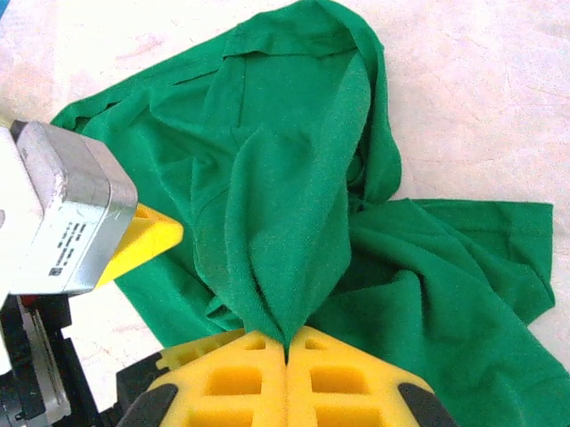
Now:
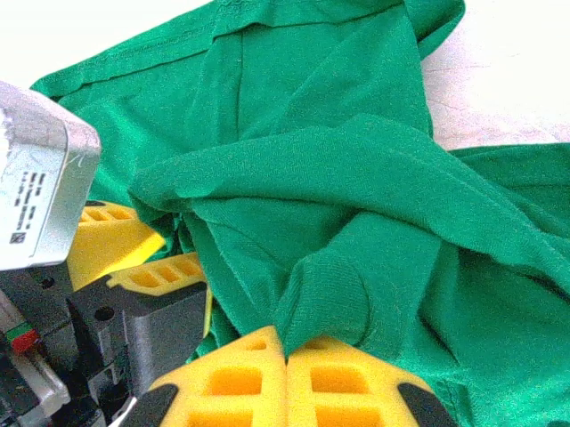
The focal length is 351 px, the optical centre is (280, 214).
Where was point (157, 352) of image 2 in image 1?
hidden
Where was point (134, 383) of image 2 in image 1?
hidden
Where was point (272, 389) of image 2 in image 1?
on the gripper
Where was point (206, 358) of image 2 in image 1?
on the gripper
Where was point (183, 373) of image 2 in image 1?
on the gripper
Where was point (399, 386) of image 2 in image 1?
on the gripper
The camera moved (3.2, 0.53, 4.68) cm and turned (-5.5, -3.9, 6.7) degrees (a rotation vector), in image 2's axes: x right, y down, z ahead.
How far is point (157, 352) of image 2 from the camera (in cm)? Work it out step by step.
In image 1: hidden, so can't triangulate
Depth ≈ 13.1 cm
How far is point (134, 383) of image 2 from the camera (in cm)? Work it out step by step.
In image 1: hidden, so can't triangulate
Depth ≈ 13.6 cm
